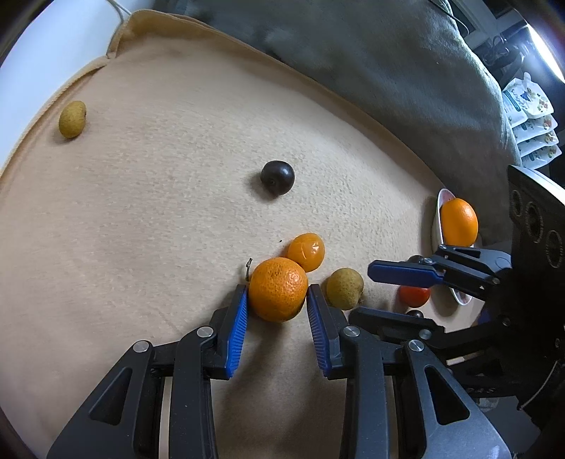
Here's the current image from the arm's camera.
If the robot picked up the tan cloth at (130, 227), which horizontal direction would it need to carry it to reach the small orange fruit at (279, 282)?
Options: right | left
right
Given that the tan cloth at (130, 227) won't move, must the small tan fruit at (344, 287) go left or right to reach it?
Options: right | left
left
From this view, does the small orange fruit at (279, 282) appear narrower than 2 in?
Options: Yes | No
Yes
